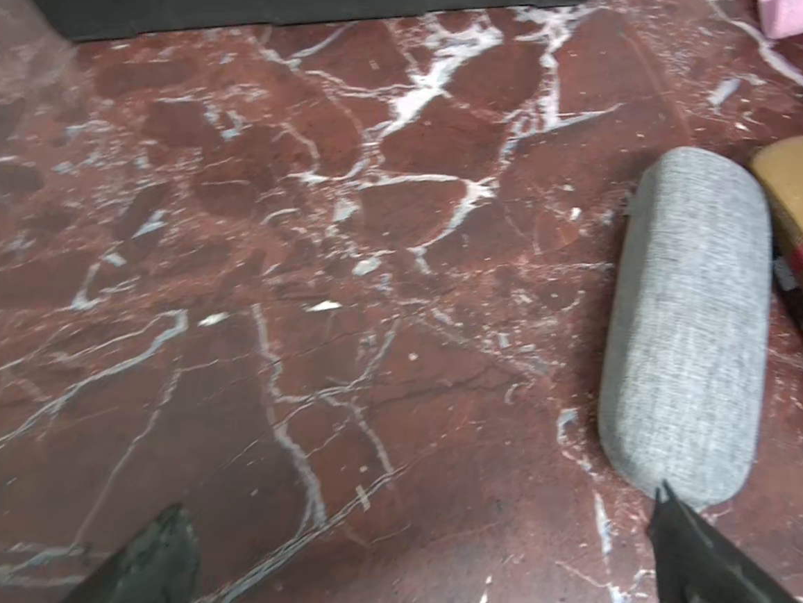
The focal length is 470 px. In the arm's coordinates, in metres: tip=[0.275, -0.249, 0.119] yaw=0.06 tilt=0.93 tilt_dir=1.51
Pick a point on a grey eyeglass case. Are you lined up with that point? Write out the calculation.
Grey eyeglass case: pixel (689, 318)
Spot straight below the gripper: (383, 507)
Error right in the picture ≈ 0.125 m
Error up in the picture ≈ 0.067 m
Picture right, in the arm's axes = (cos(yaw), sin(yaw)) = (cos(0.06), sin(0.06)) = (0.998, 0.060)
Picture up, in the arm's axes = (-sin(yaw), cos(yaw)) = (-0.060, 0.998)
Move = error right × picture right + error up × picture up = 0.125 × (0.998, 0.060) + 0.067 × (-0.060, 0.998) = (0.121, 0.074) m
New position = tip + move = (0.275, -0.249) + (0.121, 0.074) = (0.396, -0.175) m
Length of the move = √(0.121² + 0.074²) = 0.142 m
Lined up (within 0.02 m)? 0.142 ≥ 0.02, so no
